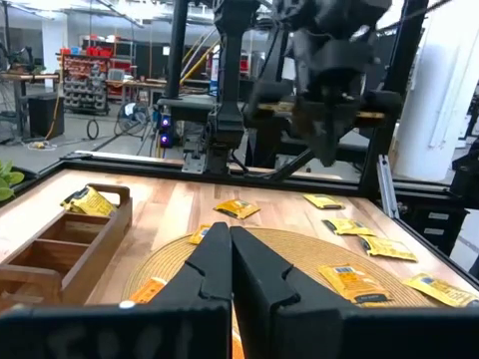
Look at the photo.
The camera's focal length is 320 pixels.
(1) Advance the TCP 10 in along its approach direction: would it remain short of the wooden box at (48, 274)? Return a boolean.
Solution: False
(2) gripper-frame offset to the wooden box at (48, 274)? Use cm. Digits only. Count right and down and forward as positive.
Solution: [-15.4, 12.7, 15.4]
